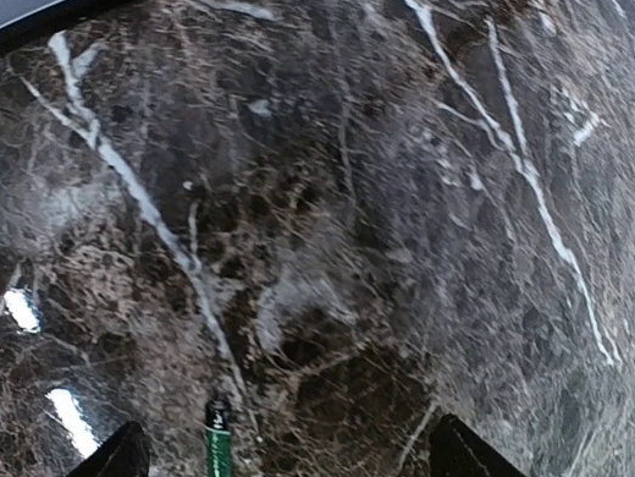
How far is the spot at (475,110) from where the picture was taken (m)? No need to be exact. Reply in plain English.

The spot at (475,110) is at a depth of 0.19 metres.

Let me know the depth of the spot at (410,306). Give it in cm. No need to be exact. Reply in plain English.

The estimated depth of the spot at (410,306) from the camera is 18 centimetres.

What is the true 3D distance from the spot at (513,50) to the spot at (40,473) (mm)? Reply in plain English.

distance from the spot at (513,50) to the spot at (40,473) is roughly 312 millimetres

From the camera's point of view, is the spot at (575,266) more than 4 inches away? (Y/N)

Y

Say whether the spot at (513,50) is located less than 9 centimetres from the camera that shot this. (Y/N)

N

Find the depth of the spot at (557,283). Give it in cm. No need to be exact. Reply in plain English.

From where the picture was taken, the spot at (557,283) is about 20 centimetres away.

